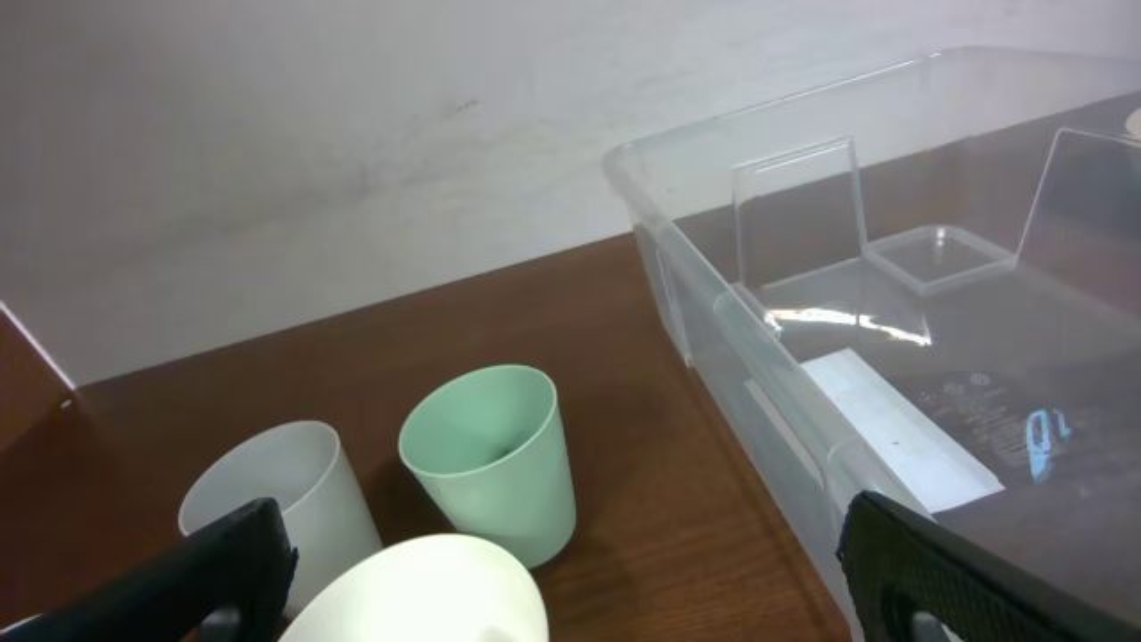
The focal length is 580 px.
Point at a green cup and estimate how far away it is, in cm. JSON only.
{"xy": [482, 434], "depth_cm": 31.7}
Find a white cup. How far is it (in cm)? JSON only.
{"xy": [287, 464], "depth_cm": 31.5}
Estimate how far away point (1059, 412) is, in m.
0.29
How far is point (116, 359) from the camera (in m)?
0.65
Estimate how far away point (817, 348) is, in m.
0.38
